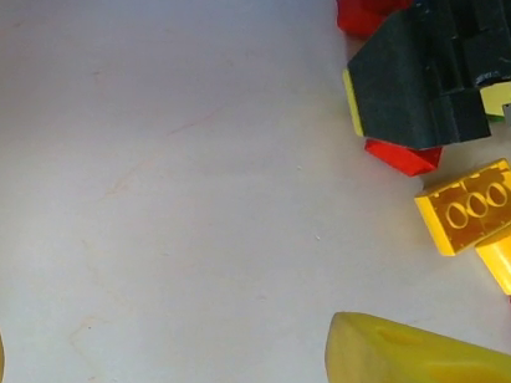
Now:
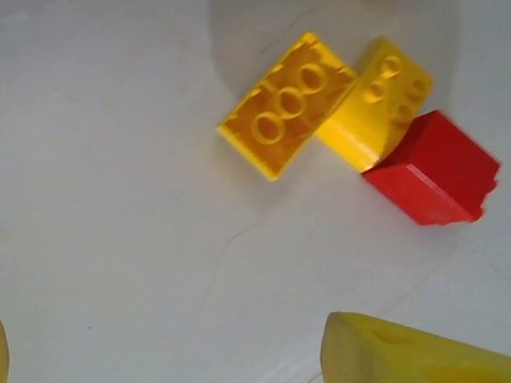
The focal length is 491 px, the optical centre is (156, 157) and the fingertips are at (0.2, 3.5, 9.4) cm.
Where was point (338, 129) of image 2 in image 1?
[497, 253]
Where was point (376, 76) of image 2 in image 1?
out of view
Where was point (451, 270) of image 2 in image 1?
out of view
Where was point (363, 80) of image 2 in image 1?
out of view
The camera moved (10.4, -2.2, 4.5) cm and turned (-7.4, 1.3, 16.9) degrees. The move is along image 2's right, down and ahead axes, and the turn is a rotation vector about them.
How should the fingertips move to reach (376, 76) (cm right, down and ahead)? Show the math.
In image 1: out of view, so can't triangulate
Estimated depth ≈ 22.1 cm
Right of the camera = (x − centre x) × depth / focal length = (376 − 156) × 22.1 / 491 = 9.9 cm
Down from the camera = (y − centre y) × depth / focal length = (76 − 157) × 22.1 / 491 = -3.6 cm
From the fingertips = (right, down, depth) − fingertips = (9.9, -3.6, 22.1) − (0.2, 3.5, 9.4) = (9.7, -7.1, 12.7) cm
Between the fingers? no
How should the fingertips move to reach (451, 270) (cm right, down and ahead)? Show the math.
In image 1: out of view, so can't triangulate
Estimated depth ≈ 23.0 cm
Right of the camera ≈ 14.0 cm
Down from the camera ≈ 5.4 cm
From the fingertips = (right, down, depth) − fingertips = (14.0, 5.4, 23.0) − (0.2, 3.5, 9.4) = (13.8, 1.9, 13.6) cm
Between the fingers? no
